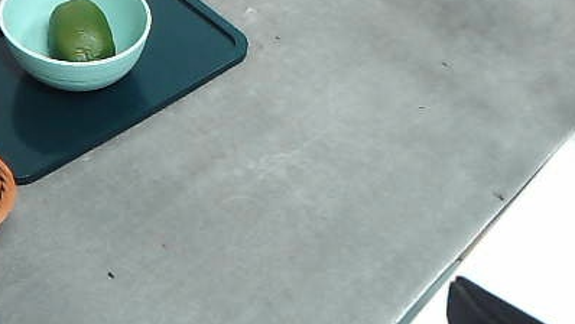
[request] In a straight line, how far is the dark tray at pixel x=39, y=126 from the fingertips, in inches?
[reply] 17
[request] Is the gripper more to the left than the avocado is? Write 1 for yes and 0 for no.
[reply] 0
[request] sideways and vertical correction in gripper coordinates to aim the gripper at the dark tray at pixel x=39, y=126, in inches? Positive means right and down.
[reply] [-6, 4]
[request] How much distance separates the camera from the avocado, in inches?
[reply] 21
